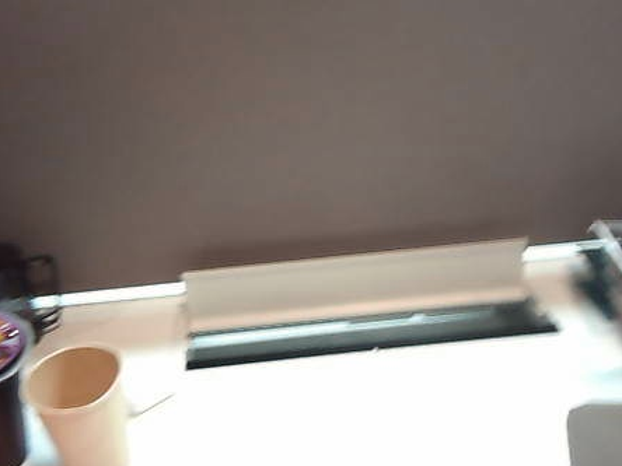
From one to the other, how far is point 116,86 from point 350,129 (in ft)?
0.752

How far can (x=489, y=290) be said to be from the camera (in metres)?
0.706

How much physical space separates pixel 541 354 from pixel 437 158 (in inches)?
8.61

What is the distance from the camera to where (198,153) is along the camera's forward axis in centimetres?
63.5

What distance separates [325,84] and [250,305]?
0.245 metres

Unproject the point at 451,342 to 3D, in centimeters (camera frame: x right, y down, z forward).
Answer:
(13.8, 10.8, 62.9)

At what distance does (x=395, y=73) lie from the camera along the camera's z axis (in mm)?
621

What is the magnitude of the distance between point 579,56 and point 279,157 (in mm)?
304

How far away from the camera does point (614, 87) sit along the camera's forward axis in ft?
2.154

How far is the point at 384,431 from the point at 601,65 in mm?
412

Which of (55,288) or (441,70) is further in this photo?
(55,288)

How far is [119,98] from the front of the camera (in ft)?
1.968

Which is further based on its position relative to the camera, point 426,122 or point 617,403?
point 426,122

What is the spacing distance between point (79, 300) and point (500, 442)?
465 mm

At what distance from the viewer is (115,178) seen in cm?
63.7

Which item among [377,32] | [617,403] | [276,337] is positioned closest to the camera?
[617,403]

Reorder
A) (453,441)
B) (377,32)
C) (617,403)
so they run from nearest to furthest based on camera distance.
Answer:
(617,403)
(453,441)
(377,32)

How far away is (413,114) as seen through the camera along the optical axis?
25.33 inches

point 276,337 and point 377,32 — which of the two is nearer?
point 377,32

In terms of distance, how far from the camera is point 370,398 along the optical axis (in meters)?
0.563

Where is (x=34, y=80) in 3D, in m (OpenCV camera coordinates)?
(-0.255, -0.141, 0.582)

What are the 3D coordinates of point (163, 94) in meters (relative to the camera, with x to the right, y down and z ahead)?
(-0.140, -0.132, 0.603)

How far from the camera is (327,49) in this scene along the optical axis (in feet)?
1.975
